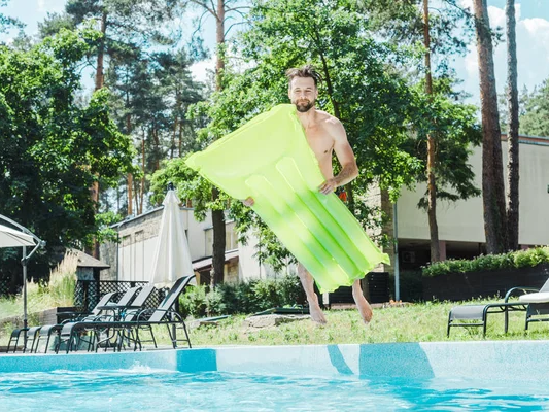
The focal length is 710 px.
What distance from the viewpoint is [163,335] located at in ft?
41.2

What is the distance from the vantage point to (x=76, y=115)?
2234 cm

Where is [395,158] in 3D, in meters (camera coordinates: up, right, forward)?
(1.34, 3.38, 19.73)

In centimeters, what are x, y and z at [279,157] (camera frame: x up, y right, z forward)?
(41, 4, 592)

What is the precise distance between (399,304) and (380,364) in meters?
10.5

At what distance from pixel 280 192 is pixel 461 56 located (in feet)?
55.3

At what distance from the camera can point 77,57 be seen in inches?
896

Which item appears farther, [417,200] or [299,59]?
[417,200]

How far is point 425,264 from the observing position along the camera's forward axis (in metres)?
28.5

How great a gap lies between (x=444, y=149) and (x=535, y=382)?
18.1 metres

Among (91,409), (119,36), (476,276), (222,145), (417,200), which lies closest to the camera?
(91,409)

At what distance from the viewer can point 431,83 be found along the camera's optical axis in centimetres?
2102

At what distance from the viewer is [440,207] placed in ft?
85.9

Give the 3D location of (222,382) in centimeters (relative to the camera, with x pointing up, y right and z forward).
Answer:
(-141, -41, 564)

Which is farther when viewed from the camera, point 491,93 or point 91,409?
point 491,93

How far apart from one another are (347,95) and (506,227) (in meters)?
5.39

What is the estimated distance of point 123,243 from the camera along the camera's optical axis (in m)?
38.1

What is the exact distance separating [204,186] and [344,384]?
15532 millimetres

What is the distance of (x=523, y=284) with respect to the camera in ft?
46.2

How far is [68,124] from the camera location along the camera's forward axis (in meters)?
22.1

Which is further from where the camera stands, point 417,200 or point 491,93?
point 417,200

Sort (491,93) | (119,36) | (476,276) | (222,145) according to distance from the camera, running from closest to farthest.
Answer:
(222,145) < (476,276) < (491,93) < (119,36)

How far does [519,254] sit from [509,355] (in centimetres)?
1025
